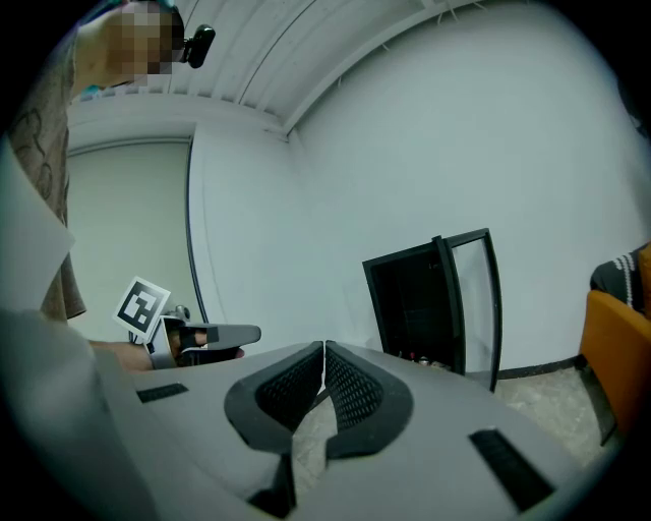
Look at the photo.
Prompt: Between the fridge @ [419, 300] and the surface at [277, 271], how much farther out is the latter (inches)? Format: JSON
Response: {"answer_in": 10.2}

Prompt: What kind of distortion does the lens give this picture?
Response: Wide-angle fisheye distortion

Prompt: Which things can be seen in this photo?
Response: A person holding a gripper with a square marker, a black cabinet or mini fridge with its door open, a seat, white walls and the camera's own gripper jaws.

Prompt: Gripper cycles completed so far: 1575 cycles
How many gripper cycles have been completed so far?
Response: 1575 cycles

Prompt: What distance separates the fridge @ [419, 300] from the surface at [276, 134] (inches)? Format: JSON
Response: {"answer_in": 83.7}

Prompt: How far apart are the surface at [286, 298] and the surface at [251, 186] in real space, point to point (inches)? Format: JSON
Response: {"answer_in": 36.9}

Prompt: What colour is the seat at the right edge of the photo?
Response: The seat is orange.

